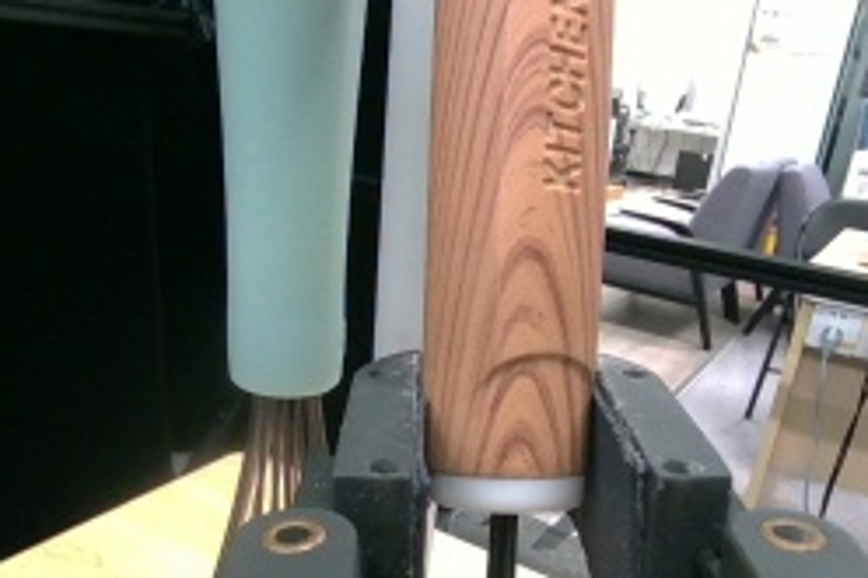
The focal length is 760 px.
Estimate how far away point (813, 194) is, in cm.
303.3
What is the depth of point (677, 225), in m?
2.97
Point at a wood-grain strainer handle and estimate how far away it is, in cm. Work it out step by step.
Position in the image: (519, 222)
Edge pixels: (428, 241), (600, 248)
Size in pixels = √((600 - 428)² + (248 - 241)²) = 172 px
Real size ≈ 2.1 cm
Depth = focal length · real size / size in pixels = 760 · 2.1 / 172 = 9.3 cm
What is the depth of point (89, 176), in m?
1.17
